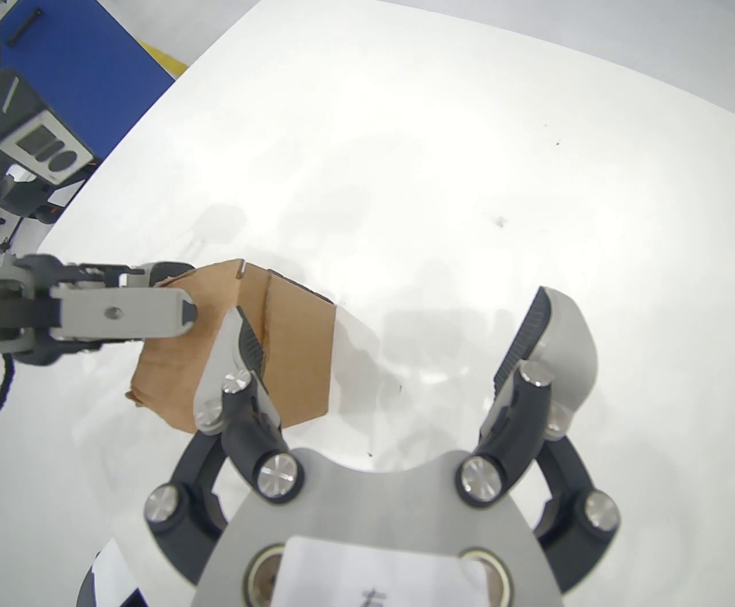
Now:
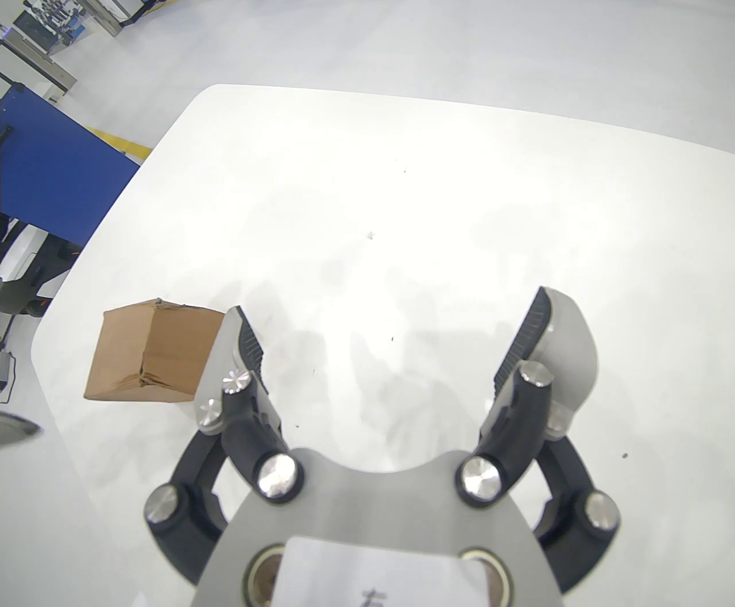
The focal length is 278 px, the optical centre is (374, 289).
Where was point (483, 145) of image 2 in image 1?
[673, 140]
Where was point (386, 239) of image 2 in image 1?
[524, 238]
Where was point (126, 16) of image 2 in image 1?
out of view
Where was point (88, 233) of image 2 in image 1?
[108, 145]
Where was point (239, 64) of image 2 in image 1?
out of view
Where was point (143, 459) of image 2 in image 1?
[150, 443]
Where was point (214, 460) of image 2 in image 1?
on the gripper
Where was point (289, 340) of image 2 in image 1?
[364, 343]
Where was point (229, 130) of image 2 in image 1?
[305, 47]
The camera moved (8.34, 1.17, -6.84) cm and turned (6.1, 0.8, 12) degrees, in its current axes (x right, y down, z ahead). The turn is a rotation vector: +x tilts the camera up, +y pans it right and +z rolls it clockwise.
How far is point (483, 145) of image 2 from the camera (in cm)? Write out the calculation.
Same point in image 1: (673, 140)
Lens distortion: too large to triangulate
Depth ≈ 27.3 cm
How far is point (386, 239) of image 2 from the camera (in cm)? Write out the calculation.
Same point in image 1: (524, 238)
Lens distortion: small
Corrected for the turn = (524, 238) rotated by (-6.1, -0.8, -12) degrees = (506, 239)
Shift in x = 506 - 386 = 120 px
Pixels from centre = 506 - 374 = 132 px
Depth = (focal length · move right - pixels from centre · move ahead) / shift = (278 · 8.34 - 132 · (-6.84)) / 120 = (2318.52 - (-902.88)) / 120 = 3221.4 / 120 = 26.8 cm
